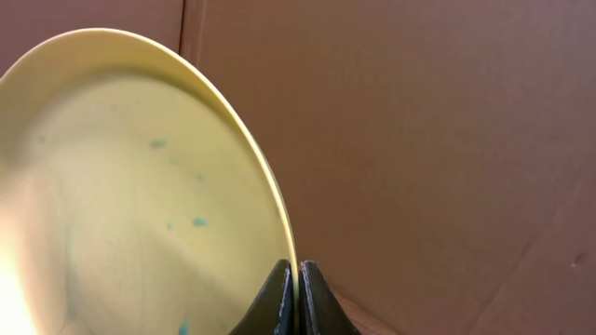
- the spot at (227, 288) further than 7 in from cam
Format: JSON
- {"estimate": false}
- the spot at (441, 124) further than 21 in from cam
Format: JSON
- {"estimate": false}
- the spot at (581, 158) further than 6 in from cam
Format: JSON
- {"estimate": true}
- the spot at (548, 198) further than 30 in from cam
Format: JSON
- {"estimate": false}
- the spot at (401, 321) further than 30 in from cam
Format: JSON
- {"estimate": false}
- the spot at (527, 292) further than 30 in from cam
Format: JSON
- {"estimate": false}
